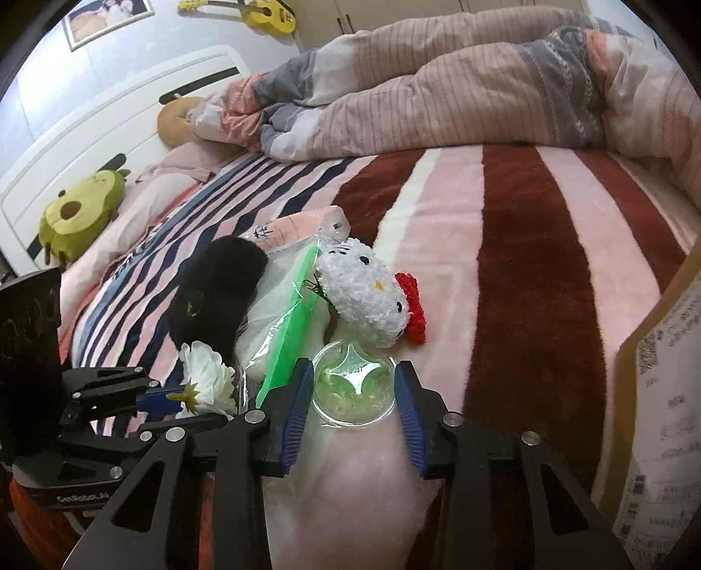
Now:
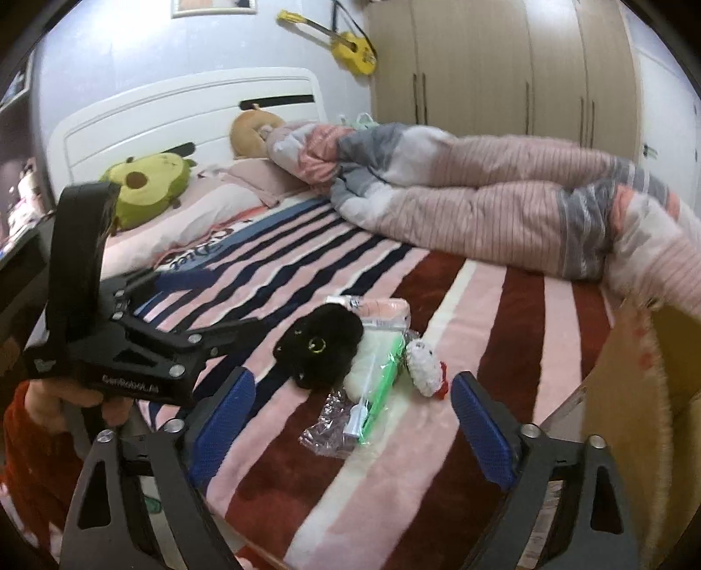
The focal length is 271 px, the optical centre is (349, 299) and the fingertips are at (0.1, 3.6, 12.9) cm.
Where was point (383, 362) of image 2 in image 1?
[286, 300]
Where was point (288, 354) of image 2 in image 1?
[173, 330]
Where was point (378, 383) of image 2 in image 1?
[276, 339]
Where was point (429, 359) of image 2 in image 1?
[364, 273]
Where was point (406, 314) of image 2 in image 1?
[336, 221]
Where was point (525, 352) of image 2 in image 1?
[548, 231]
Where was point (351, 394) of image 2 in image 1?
[240, 366]
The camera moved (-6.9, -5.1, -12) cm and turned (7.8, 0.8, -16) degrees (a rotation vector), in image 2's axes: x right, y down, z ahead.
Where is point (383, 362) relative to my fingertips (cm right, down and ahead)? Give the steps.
In image 1: (286, 300)
Lens distortion: small
Without the rotation = (286, 300) rotated by (-7.8, -0.8, 16) degrees = (279, 319)
Shift in x = 279 − 383 = -104 px
Pixels from centre = 279 − 349 = -70 px
Depth = (focal length × move right − pixels from centre × move ahead) / shift = (271 × (-6.9) − (-70) × (-12)) / (-104) = (-1869.9 − 840) / (-104) = -2709.9 / (-104) = 26.1 cm
Right of the camera = (x − centre x) × depth / focal length = (383 − 349) × 26.1 / 271 = 3.3 cm
Down from the camera = (y − centre y) × depth / focal length = (362 − 299) × 26.1 / 271 = 6.1 cm
From the fingertips = (right, down, depth) − fingertips = (3.3, 6.1, 26.1) − (0.1, 3.6, 12.9) = (3.2, 2.5, 13.2) cm
Is that point where the fingertips would close? no
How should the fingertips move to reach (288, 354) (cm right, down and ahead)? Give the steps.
In image 1: (173, 330)
Lens distortion: too large to triangulate
Depth by eye ≈ 27.9 cm
Right of the camera ≈ -6.4 cm
Down from the camera ≈ 5.9 cm
From the fingertips = (right, down, depth) − fingertips = (-6.4, 5.9, 27.9) − (0.1, 3.6, 12.9) = (-6.5, 2.3, 15.0) cm
Is that point where the fingertips would close? no
